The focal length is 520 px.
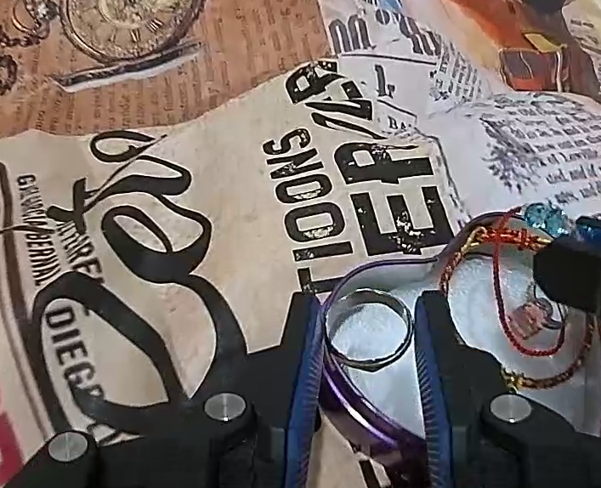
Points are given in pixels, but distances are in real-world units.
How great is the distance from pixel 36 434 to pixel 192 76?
281mm

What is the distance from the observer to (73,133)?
0.336 m

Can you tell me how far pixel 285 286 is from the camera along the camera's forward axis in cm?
18.9

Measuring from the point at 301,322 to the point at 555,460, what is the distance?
0.192 ft

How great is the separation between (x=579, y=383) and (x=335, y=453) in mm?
83

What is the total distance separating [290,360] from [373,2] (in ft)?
1.318

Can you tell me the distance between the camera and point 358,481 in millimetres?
154

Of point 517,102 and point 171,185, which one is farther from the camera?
point 517,102

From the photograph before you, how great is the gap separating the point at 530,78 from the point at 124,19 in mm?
366

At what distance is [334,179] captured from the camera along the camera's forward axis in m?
0.215

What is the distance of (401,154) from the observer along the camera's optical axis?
0.222m

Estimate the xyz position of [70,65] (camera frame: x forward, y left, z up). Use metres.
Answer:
(0.359, 0.181, 0.130)

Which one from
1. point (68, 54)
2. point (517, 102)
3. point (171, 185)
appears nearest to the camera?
point (171, 185)

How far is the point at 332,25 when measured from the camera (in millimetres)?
375

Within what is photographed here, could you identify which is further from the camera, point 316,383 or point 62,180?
point 62,180

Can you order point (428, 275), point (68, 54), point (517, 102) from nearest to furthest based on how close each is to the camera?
point (428, 275) → point (517, 102) → point (68, 54)

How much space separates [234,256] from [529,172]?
14.2 centimetres

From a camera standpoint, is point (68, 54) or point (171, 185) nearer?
point (171, 185)

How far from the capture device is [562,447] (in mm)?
67

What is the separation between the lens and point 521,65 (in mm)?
447

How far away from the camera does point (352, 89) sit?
1.033ft

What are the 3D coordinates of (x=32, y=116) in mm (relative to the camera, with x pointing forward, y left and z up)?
(333, 195, 84)

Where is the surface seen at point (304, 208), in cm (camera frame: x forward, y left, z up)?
(20.7, -0.2, 1.4)
